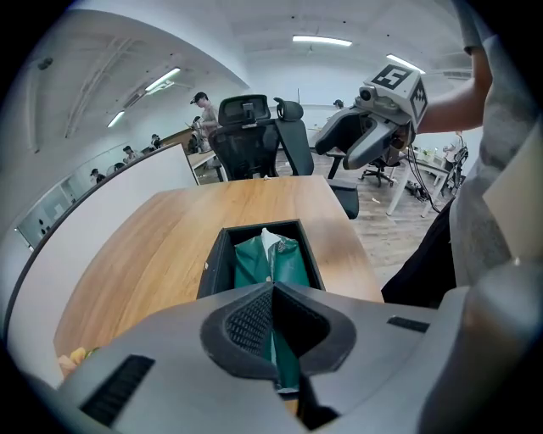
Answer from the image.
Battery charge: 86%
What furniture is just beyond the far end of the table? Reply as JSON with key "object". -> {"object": "office chairs"}
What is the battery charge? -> 86%
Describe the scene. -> A gripper reaches over a wooden table in a bright, white-walled office. Office chairs stand beyond the table, and several people are in the background. On the right, a person's arm is next to another handheld device with a black-and-white marker.
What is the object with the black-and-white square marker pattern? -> It is a handheld gripper device.
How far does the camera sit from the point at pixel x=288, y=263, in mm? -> 137
